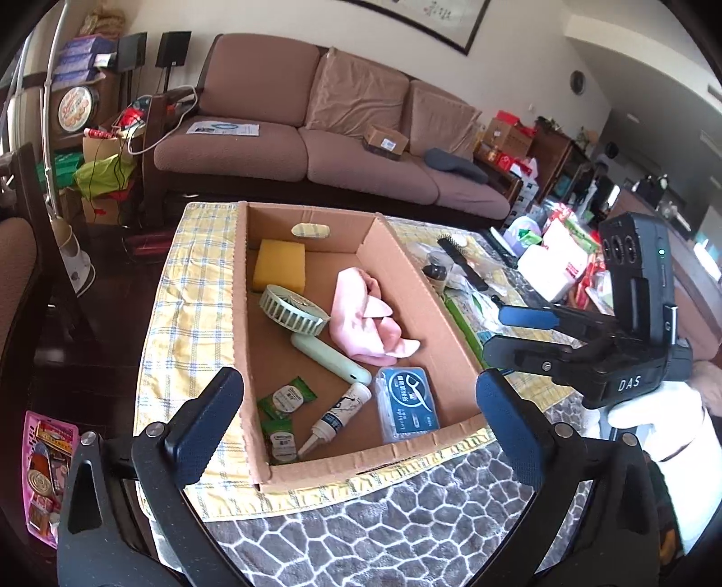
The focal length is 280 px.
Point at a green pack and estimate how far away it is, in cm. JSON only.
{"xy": [292, 396], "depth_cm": 27.2}
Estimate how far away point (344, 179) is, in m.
1.05
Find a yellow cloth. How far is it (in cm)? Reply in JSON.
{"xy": [189, 341], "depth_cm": 28.2}
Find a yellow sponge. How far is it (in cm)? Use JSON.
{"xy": [282, 262], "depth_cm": 39.3}
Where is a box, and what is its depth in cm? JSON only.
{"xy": [362, 239], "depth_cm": 48.4}
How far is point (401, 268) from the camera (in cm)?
39.1
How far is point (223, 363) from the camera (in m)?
0.28
